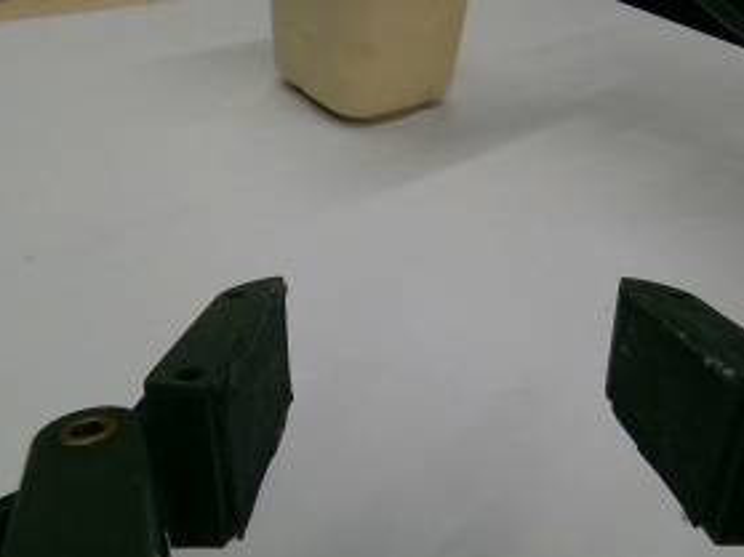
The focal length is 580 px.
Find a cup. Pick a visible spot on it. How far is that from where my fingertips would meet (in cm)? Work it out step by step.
Where the fingertips would meet: at (465, 330), depth ≈ 11.2 cm
Cup: at (372, 51), depth ≈ 27.4 cm
Ahead = object depth − fingertip depth = 27.4 − 11.2 = 16.2 cm
Right of the fingertips ≈ -3.0 cm
Down from the fingertips ≈ -12.9 cm
Distance = √(ahead² + right² + down²) = √(16.2² + (-3.0)² + (-12.9)²) = 20.9 cm
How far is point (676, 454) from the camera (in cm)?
8.7
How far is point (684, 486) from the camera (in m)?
0.085
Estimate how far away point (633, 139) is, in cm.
33.7
